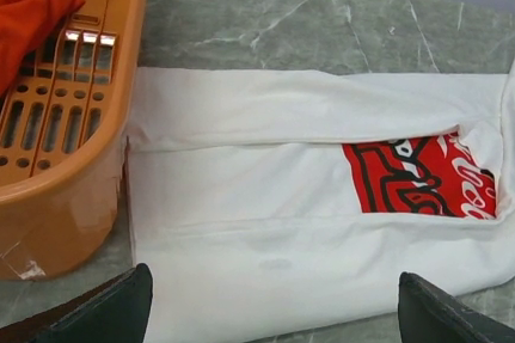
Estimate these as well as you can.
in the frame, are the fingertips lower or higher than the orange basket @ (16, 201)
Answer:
Lower.
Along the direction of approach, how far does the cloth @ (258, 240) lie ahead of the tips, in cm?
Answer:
Roughly 17.1 cm.
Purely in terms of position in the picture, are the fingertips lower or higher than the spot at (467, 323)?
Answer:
Higher.
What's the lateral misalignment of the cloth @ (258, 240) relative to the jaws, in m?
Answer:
0.026 m to the left.
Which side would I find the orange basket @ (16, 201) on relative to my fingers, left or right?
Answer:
Left.
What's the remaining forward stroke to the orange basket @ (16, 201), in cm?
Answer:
Roughly 6.2 cm.
